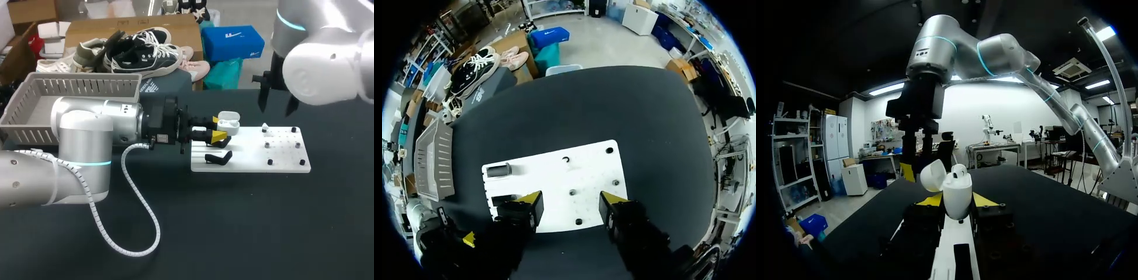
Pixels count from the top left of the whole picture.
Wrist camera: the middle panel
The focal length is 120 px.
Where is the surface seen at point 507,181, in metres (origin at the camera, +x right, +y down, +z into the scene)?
(-0.130, 0.072, 0.222)

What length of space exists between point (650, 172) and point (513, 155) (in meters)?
0.289

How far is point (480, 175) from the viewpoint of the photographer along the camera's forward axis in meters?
0.235

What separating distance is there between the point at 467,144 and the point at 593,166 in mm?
331

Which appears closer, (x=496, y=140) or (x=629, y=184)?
(x=629, y=184)

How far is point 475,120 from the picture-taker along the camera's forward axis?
0.263 m

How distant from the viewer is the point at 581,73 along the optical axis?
26.5cm

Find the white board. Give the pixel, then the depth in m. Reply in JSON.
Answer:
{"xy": [557, 175], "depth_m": 0.219}

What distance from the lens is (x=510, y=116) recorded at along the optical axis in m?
0.254

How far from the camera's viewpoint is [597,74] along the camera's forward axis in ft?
0.860

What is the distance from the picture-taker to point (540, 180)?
219mm

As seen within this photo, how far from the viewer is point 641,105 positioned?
0.797ft

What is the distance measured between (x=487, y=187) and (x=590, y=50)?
1.684 m

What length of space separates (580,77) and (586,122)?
0.388 feet

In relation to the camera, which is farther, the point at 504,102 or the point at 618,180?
the point at 504,102

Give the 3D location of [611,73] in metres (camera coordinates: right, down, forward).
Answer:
(0.099, -0.187, 0.262)

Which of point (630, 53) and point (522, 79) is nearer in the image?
point (522, 79)

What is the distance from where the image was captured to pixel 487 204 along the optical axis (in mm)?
221
